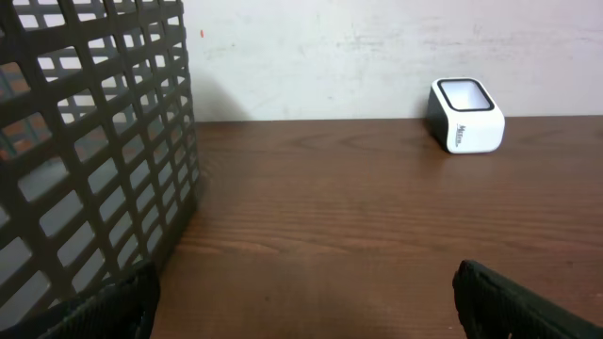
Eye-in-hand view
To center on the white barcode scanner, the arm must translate right.
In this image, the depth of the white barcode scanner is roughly 46 cm.
